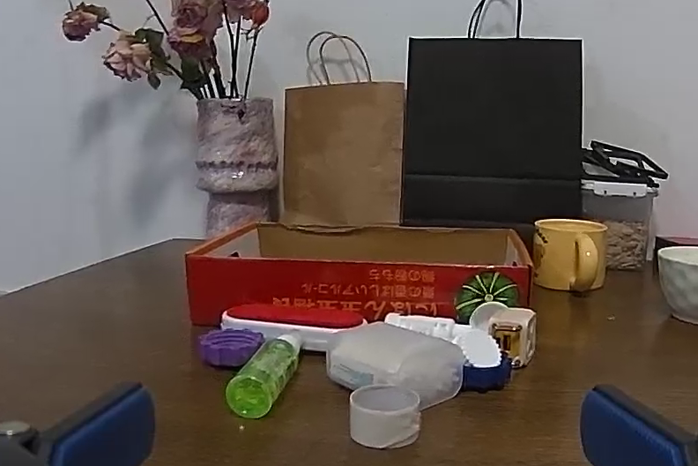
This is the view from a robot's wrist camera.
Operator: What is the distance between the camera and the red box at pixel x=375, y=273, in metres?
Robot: approx. 0.589 m
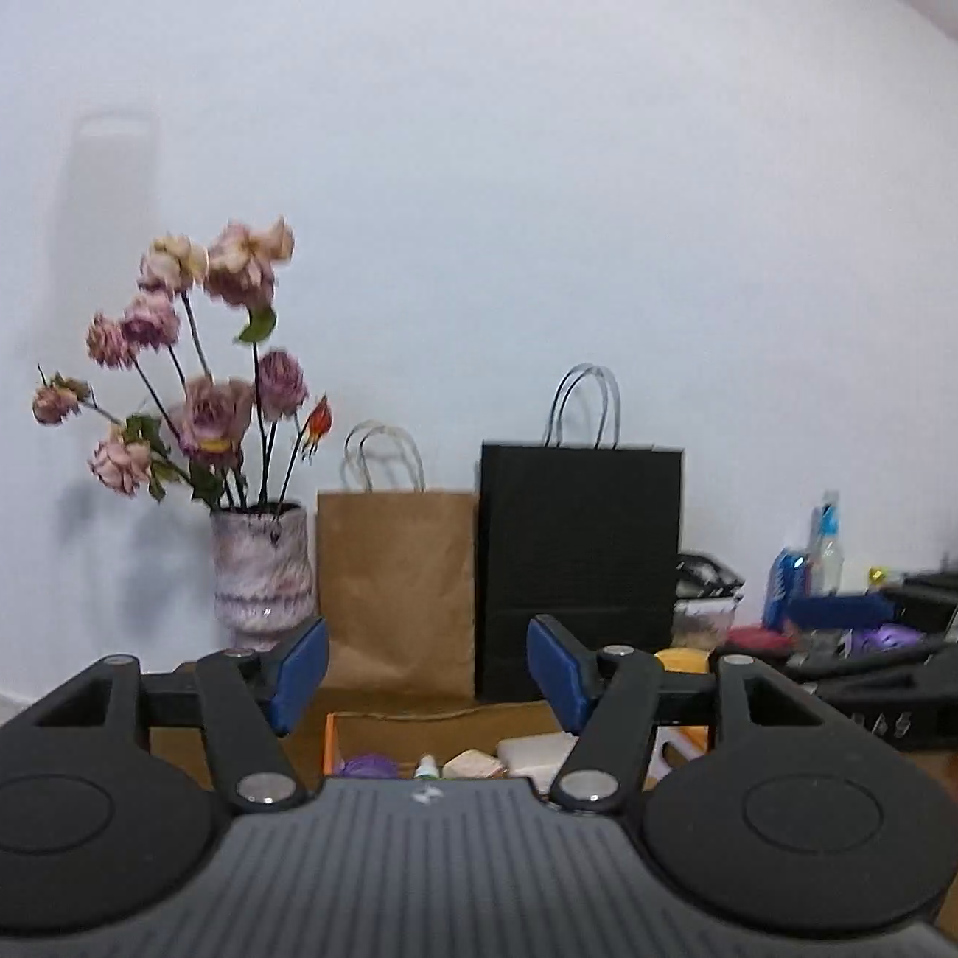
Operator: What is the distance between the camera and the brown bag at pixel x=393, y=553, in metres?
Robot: approx. 0.696 m
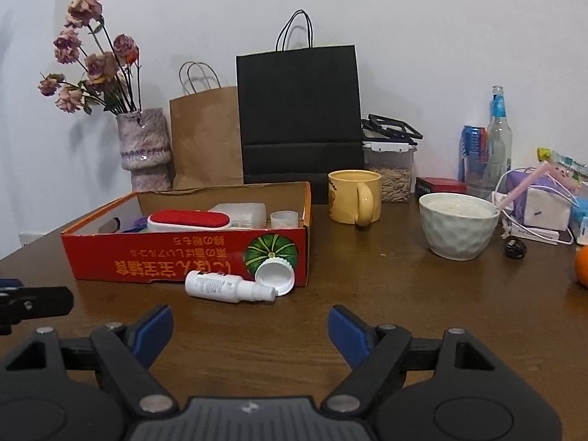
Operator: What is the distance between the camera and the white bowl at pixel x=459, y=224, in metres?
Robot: approx. 0.325 m
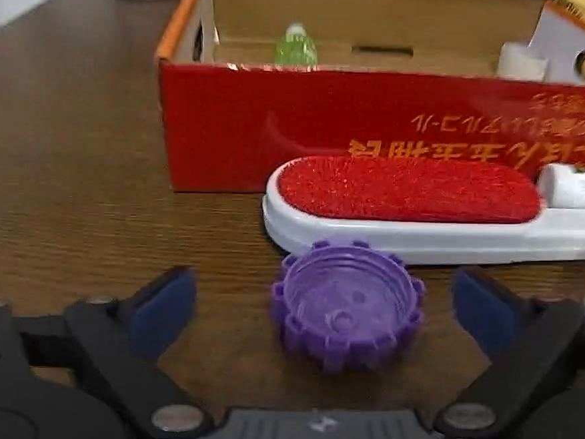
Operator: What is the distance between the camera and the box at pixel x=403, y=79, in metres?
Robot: approx. 0.222 m
